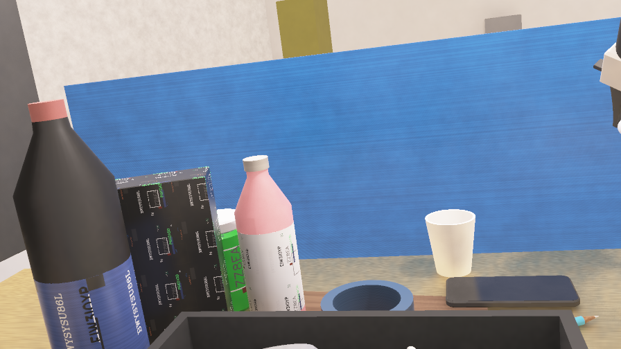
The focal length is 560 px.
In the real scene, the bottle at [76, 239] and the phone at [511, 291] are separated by 49.6 cm, point to point.
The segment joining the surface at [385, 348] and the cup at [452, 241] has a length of 25.2 cm.
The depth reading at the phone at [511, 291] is 68.4 cm.
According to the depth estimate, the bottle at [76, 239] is 48.9 cm from the camera.
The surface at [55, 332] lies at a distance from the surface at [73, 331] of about 2.1 cm.
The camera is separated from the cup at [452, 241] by 74.6 cm.
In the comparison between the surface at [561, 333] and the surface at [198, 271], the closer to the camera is the surface at [561, 333].
